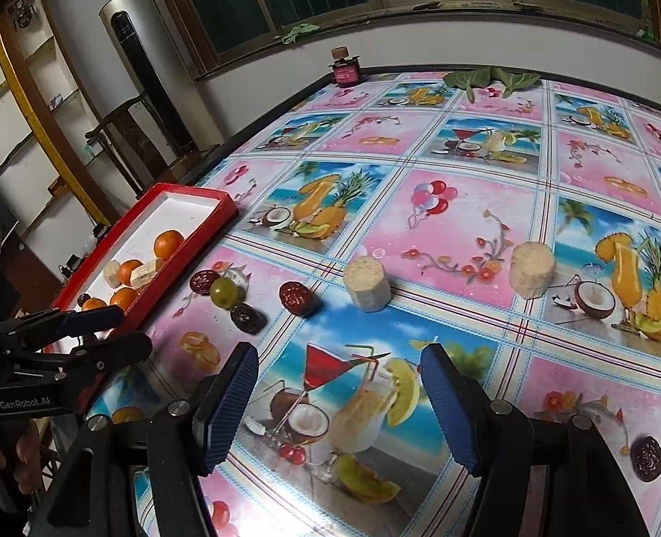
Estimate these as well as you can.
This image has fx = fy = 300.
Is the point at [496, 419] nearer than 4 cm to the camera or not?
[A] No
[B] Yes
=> [A] No
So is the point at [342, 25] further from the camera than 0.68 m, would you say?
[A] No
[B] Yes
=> [B] Yes
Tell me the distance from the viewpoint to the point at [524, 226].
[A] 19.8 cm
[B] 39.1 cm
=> [A] 19.8 cm
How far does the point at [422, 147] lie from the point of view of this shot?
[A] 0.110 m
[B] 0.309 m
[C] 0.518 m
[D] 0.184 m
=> [B] 0.309 m
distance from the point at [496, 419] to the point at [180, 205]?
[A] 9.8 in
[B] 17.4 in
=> [B] 17.4 in
